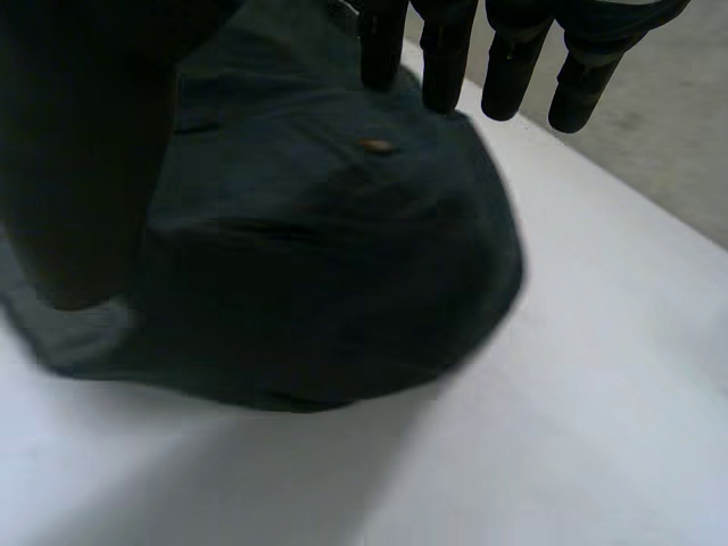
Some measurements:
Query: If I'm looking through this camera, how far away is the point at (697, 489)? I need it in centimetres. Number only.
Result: 23
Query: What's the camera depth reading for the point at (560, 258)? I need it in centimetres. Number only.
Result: 37
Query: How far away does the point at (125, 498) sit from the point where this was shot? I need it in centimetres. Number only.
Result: 14
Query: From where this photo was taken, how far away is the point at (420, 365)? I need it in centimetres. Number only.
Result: 22
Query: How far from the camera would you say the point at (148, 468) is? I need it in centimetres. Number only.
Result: 15
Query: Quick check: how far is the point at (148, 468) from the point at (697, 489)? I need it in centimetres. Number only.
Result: 27
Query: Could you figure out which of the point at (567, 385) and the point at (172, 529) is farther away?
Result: point at (567, 385)
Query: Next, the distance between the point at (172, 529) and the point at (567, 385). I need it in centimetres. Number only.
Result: 21
